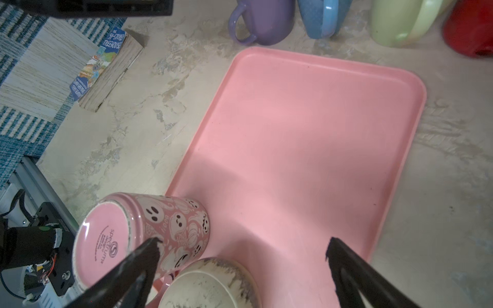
Suppose the pale green mug near (401, 19) is rotated so it points at the purple mug near (267, 15). Does it then point right or left in the camera's view?
left
If someone viewed this photo upside down, would the pink ghost-printed ceramic mug near (127, 218) look higher than the pale green mug near (401, 19) to them?
yes
Which image half, right or left, should the arm drop a lid in so it shares a side with the pale green mug near (401, 19)?
right
If the wrist camera were rolled a half turn about its viewing axis before the shot, which side of the purple mug near (267, 15) would the pink ghost-printed ceramic mug near (127, 218) appear on, left or right?
right
Relative to the purple mug near (267, 15), does the pink ghost-printed ceramic mug near (127, 218) belong to the background or the foreground of the shot?
the foreground
Of the left or right border of the picture, which does the pink ghost-printed ceramic mug near (127, 218) sit away from?
right
